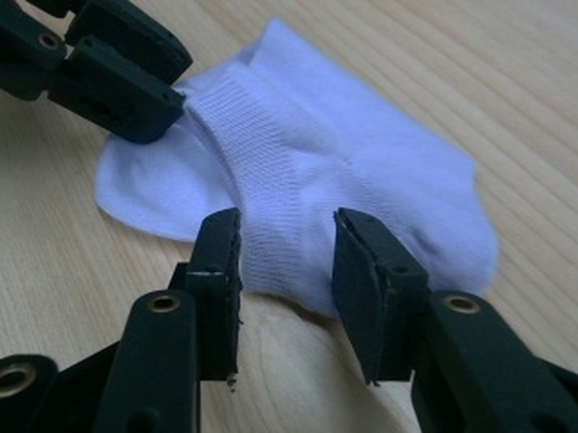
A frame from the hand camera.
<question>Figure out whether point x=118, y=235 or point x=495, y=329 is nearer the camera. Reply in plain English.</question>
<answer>Point x=495, y=329 is nearer.</answer>
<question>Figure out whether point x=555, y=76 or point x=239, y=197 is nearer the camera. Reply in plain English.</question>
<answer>Point x=239, y=197 is nearer.</answer>
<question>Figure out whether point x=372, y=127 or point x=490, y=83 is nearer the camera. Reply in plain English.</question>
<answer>Point x=372, y=127 is nearer.</answer>
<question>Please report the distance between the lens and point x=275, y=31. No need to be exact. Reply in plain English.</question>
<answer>138mm from the camera.</answer>
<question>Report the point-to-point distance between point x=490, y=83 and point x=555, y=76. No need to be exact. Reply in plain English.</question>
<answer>That's roughly 25mm.</answer>
